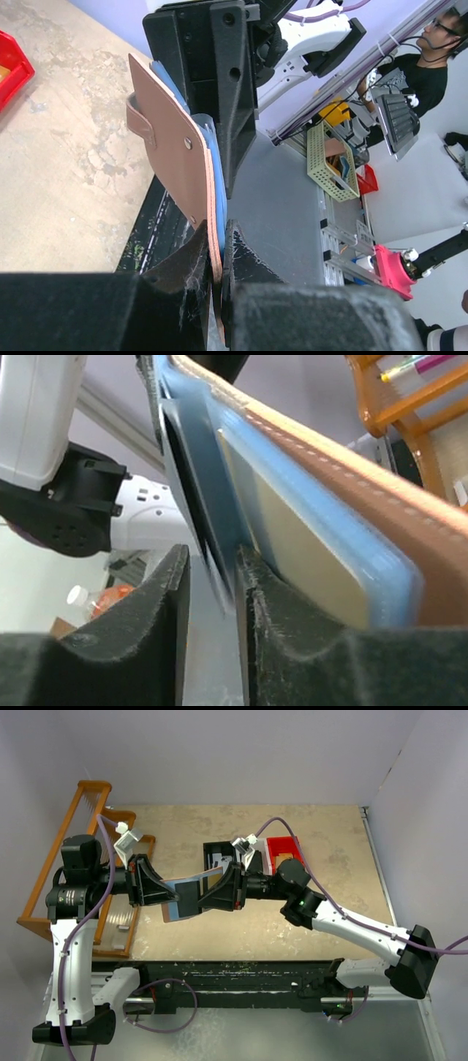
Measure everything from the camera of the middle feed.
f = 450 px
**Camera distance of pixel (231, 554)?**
14.3 cm

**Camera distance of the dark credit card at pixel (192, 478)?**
13.6 cm

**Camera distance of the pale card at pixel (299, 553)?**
10.6 cm

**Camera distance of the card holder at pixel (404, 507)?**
8.4 cm

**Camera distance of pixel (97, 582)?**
282.9 cm

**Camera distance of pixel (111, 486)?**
43.0 cm

